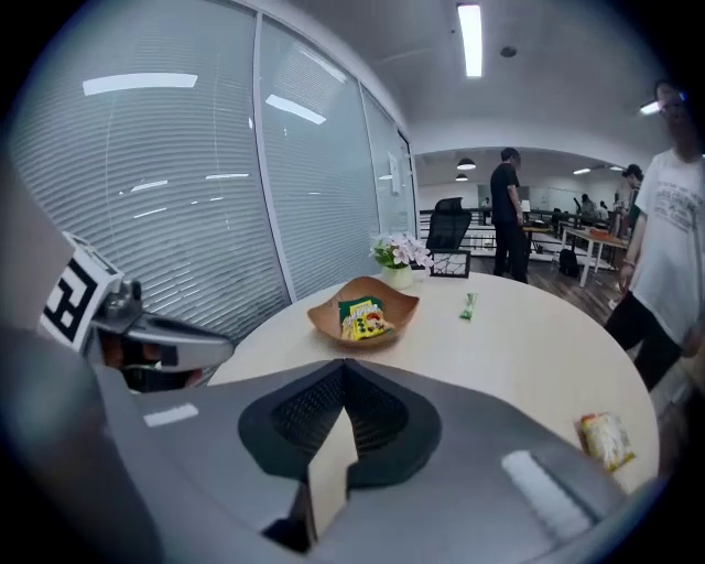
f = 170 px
Q1. depth of the spot at (430, 333)
I need it in centimeters. Use a full sentence.
A1. Looking through the camera, the spot at (430, 333) is about 35.0 centimetres away.

Q2. For this image, determine the depth of the spot at (486, 305). I need it in centimeters. Use a full sentence.
A2. In camera coordinates, the spot at (486, 305) has a depth of 39.2 centimetres.

Q3. What's the distance to the spot at (278, 365) from the camera position, in centimeters? Use a full sentence.
A3. In this image, the depth of the spot at (278, 365) is roughly 32.9 centimetres.

Q4. Distance from camera: which is greater, the spot at (356, 174) or the spot at (376, 251)? Use a full sentence.
A4. Of the spot at (356, 174) and the spot at (376, 251), the one farther from the camera is the spot at (356, 174).

